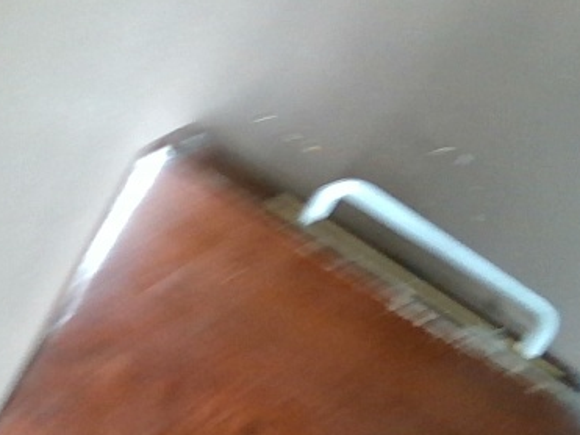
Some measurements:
From the lens, the drawer at <416, 304> is about 0.307 m away.
The distance between the camera and the spot at pixel <271, 335> comes out to 0.302 m.
The image puts the spot at pixel <368, 434> at a depth of 0.317 m.
Depth comparison of the spot at pixel <171, 204> and the spot at pixel <124, 66>: the farther is the spot at pixel <124, 66>.
In this image, the depth of the spot at pixel <544, 319> is roughly 0.535 m.
The camera sees the spot at pixel <96, 160> at a depth of 0.480 m.
The distance of the spot at pixel <166, 410> from the drawer at <416, 304> is about 0.139 m.
Looking through the camera, the spot at pixel <166, 410> is about 0.304 m away.
